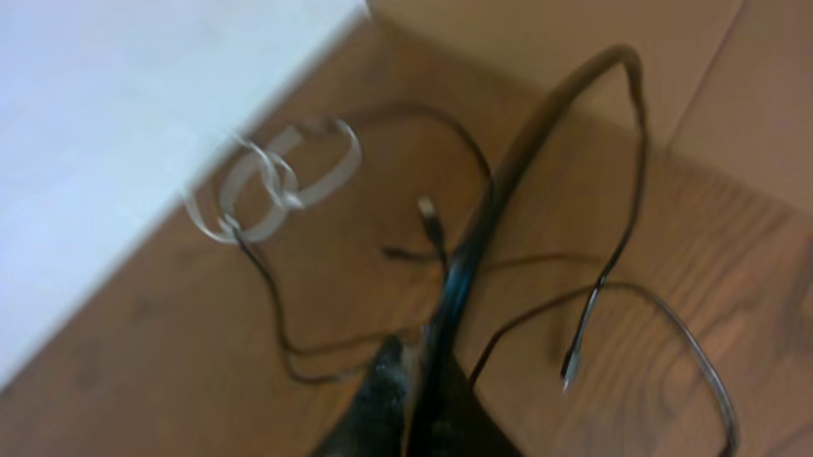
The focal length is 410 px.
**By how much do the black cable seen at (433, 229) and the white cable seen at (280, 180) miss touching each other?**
9.2cm

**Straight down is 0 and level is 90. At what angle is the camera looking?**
28 deg

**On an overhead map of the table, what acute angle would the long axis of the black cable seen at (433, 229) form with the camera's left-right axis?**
73 deg

